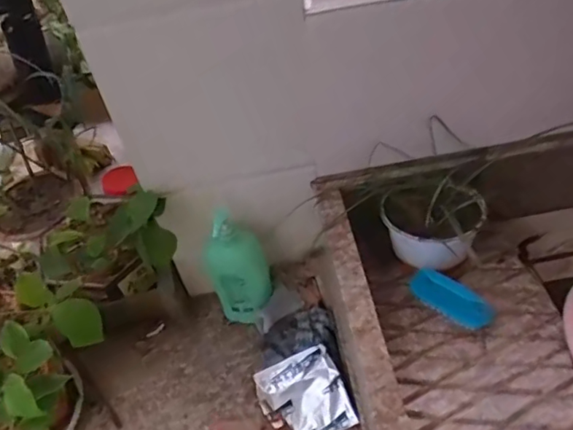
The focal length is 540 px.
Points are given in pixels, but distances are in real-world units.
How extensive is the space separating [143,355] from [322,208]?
44.3cm

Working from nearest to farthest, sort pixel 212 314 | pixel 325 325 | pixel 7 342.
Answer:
pixel 7 342 → pixel 325 325 → pixel 212 314

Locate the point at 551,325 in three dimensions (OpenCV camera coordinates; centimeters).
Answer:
(38.1, 15.9, 77.5)

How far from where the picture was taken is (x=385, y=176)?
2.866 feet

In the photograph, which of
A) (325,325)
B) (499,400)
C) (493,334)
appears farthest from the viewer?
(325,325)

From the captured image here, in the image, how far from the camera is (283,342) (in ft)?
3.116

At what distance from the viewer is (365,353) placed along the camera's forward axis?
69.5 centimetres

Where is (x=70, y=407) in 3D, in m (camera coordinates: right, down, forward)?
(-0.369, 0.330, 0.921)

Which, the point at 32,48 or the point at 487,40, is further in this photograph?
the point at 487,40

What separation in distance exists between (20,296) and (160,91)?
1.449ft

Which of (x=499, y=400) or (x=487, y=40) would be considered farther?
(x=487, y=40)

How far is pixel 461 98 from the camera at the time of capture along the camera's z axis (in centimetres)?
126.6

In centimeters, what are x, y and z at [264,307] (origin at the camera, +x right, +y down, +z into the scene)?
(-3.8, 16.3, 95.3)

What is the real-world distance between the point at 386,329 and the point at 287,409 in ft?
0.748

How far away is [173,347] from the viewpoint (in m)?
1.001

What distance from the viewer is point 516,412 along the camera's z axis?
685mm

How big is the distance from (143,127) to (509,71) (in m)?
0.738

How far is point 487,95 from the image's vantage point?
119.5 centimetres

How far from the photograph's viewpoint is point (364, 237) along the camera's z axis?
902 mm

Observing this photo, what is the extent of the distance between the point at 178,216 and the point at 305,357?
14.99 inches

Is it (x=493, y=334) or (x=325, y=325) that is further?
(x=325, y=325)

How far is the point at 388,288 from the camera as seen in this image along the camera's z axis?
33.00 inches

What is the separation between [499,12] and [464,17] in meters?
0.095
